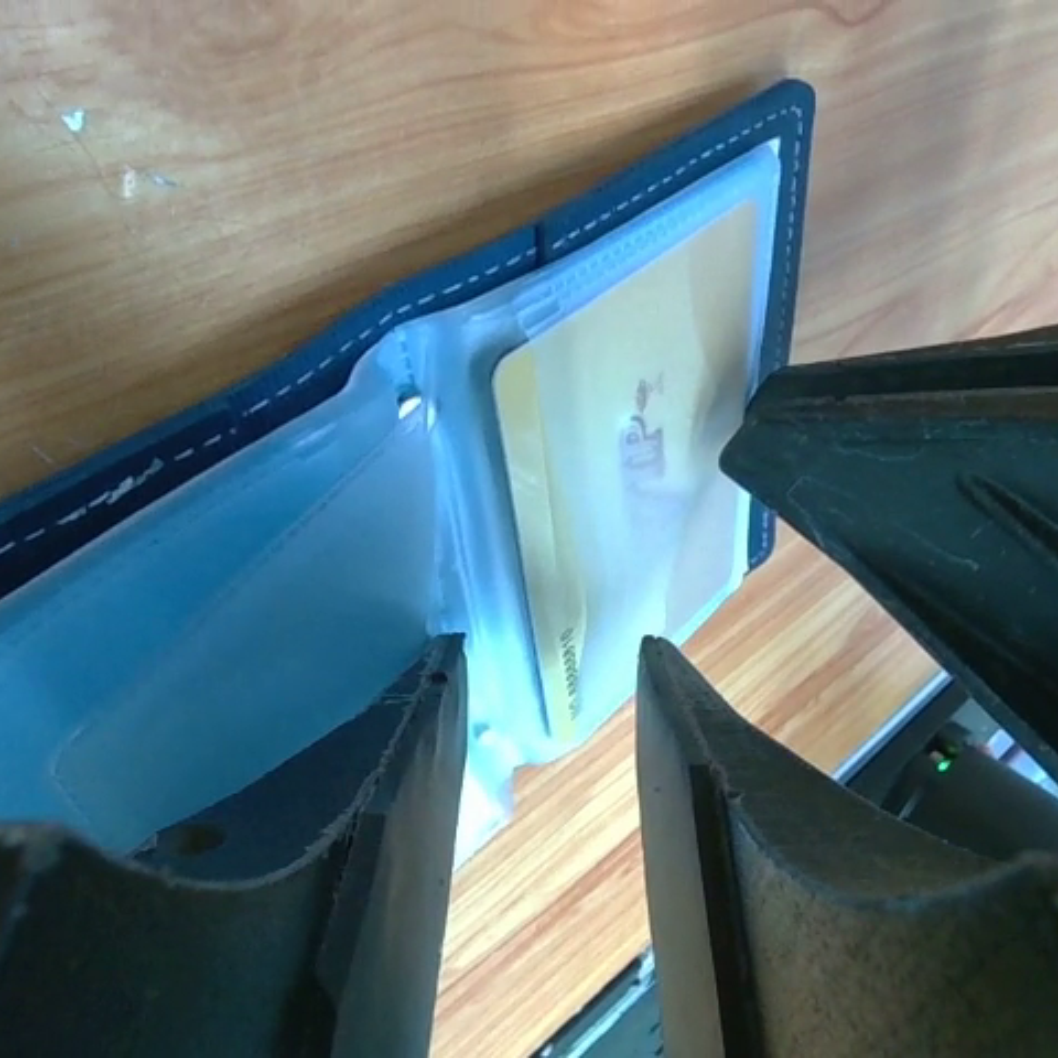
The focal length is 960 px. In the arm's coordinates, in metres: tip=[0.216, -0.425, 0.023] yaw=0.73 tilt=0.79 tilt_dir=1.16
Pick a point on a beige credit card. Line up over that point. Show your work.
Beige credit card: pixel (620, 391)
Spot straight below the gripper: (527, 635)
Gap right in the picture: about 0.017 m
Gap up in the picture: about 0.037 m
Picture right, in the arm's axes = (cos(yaw), sin(yaw)) = (cos(0.73), sin(0.73)) = (0.745, 0.667)
Picture up, in the arm's axes = (-sin(yaw), cos(yaw)) = (-0.667, 0.745)
Move = gap right * picture right + gap up * picture up = 0.017 * (0.745, 0.667) + 0.037 * (-0.667, 0.745) = (-0.012, 0.039) m
Goal = tip + move = (0.216, -0.425) + (-0.012, 0.039) = (0.204, -0.386) m
Distance to move = sqrt((-0.012)^2 + 0.039^2) = 0.041 m
Already lined up (within 0.02 m)? 0.041 >= 0.02, so no
